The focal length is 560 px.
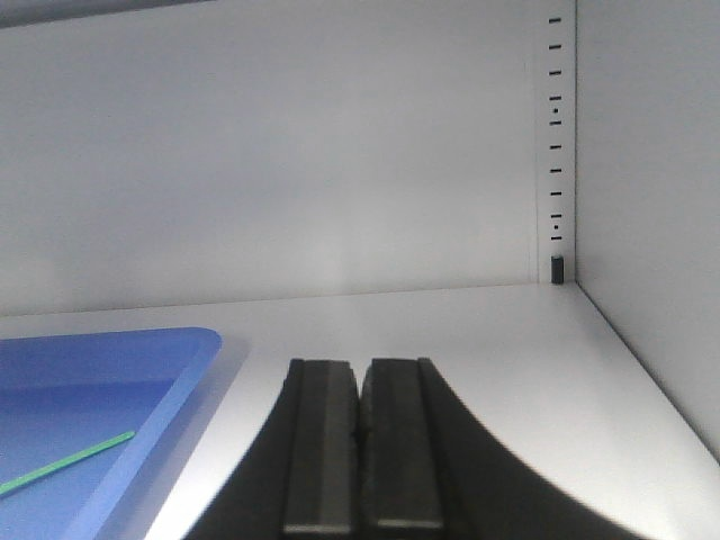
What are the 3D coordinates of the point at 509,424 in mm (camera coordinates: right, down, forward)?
(81, 94, 311)

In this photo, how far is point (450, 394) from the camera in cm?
9.8

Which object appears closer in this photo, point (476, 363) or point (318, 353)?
point (476, 363)

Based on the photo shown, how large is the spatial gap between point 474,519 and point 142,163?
1.684ft

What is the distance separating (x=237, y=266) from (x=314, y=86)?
183 mm

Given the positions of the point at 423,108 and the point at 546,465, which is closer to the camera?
the point at 546,465

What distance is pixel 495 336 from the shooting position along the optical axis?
412 millimetres

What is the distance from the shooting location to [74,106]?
19.94 inches

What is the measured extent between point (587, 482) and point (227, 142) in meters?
0.39

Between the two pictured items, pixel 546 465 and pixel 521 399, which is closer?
pixel 546 465

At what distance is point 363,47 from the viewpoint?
46.4 centimetres

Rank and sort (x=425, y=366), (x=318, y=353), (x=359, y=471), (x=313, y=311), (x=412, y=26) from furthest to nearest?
(x=313, y=311) > (x=412, y=26) > (x=318, y=353) > (x=425, y=366) > (x=359, y=471)

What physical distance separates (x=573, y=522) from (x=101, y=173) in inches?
21.27

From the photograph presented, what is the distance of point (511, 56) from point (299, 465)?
0.44 m

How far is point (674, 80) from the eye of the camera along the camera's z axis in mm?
294

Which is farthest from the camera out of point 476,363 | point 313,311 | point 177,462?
point 313,311

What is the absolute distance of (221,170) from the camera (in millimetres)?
510

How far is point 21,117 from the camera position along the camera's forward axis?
51.5cm

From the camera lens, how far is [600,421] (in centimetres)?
30.6

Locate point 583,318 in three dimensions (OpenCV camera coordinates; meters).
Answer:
(0.167, 0.049, 0.426)

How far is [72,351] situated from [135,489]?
0.510 ft

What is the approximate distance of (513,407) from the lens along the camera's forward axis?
1.068ft

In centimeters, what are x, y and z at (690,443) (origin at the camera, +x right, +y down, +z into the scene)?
(16.4, 9.5, 28.2)
